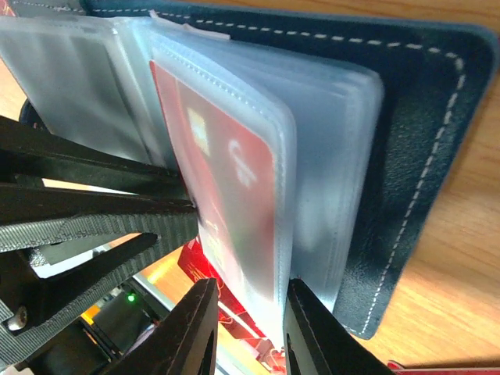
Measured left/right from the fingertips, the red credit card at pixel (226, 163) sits 0.2 inches left.
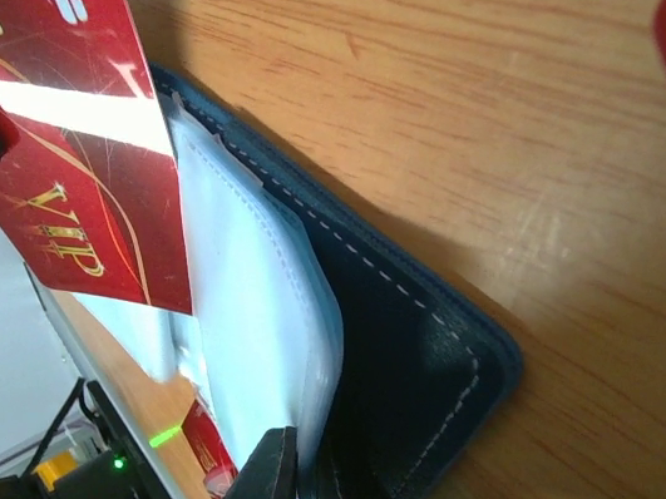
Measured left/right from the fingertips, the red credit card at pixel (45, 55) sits 1.8 inches left.
